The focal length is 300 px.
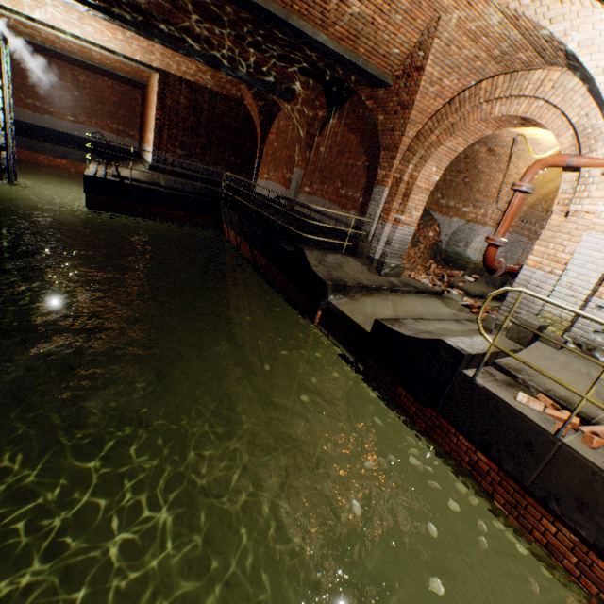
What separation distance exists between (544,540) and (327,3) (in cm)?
816

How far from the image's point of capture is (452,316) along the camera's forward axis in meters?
7.37

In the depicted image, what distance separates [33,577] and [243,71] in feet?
42.7

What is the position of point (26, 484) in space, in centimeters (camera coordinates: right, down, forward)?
(-570, 378, 625)

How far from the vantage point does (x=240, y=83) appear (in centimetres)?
1240

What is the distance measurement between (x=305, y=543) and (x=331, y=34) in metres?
9.95

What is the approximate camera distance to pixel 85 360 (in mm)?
9953

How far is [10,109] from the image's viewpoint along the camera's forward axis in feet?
37.1

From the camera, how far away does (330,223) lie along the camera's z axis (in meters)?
10.5

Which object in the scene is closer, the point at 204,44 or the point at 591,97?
the point at 591,97

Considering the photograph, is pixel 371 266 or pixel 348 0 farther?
pixel 371 266

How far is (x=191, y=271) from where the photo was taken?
14.4m

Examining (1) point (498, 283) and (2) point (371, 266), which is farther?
(1) point (498, 283)

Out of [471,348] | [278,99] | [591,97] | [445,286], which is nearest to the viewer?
[471,348]

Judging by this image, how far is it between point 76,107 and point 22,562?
2344 centimetres

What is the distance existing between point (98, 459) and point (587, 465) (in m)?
8.87

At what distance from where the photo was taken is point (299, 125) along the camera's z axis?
11.4 metres

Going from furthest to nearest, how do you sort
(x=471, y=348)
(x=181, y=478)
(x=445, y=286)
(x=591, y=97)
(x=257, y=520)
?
(x=445, y=286)
(x=181, y=478)
(x=257, y=520)
(x=591, y=97)
(x=471, y=348)

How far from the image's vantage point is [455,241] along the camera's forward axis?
39.6 feet

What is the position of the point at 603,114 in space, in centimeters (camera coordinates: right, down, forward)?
(461, -286, 461)

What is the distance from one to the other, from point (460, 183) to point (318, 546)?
12492mm

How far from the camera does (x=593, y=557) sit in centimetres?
302

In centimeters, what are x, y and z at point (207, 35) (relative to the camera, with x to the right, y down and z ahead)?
(-254, -714, 809)
